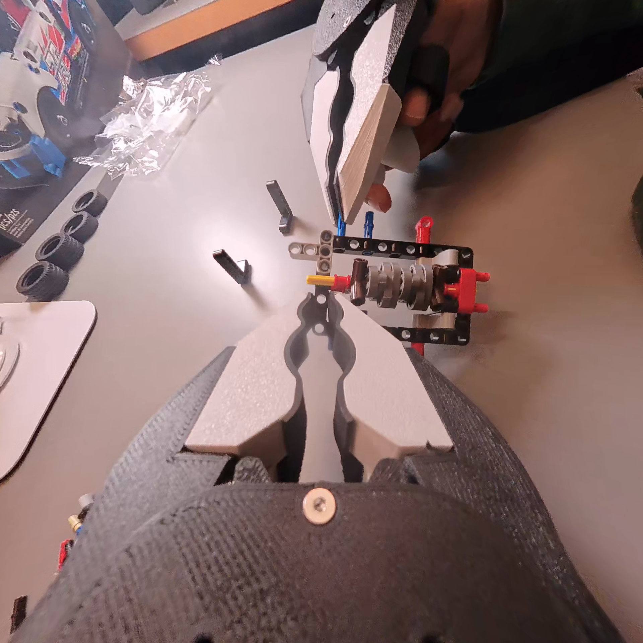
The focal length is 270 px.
<question>How far is the surface at x=1, y=70 away from the surface at x=552, y=39?</question>
<answer>A string stretched from the surface at x=1, y=70 to the surface at x=552, y=39 would measure 607 millimeters.</answer>
<question>How far is the surface at x=270, y=360 away from the surface at x=443, y=53?</question>
<answer>A string stretched from the surface at x=270, y=360 to the surface at x=443, y=53 would measure 184 millimeters.</answer>
<question>How far is the surface at x=36, y=156 away from the surface at x=235, y=3?</question>
<answer>A string stretched from the surface at x=36, y=156 to the surface at x=235, y=3 would measure 390 millimeters.</answer>
<question>Checking: how far is the surface at x=235, y=3 from my camera right now?</question>
<answer>The photo places the surface at x=235, y=3 at a depth of 435 millimeters.</answer>
<question>Is it the surface at x=319, y=107 or the surface at x=552, y=39 that's farther from the camera?</question>
<answer>Between the surface at x=552, y=39 and the surface at x=319, y=107, the one that lies farther from the camera is the surface at x=552, y=39.</answer>
<question>In this picture, how far from the camera is the surface at x=36, y=156?</question>
<answer>The surface at x=36, y=156 appears at a camera distance of 387 millimeters.</answer>
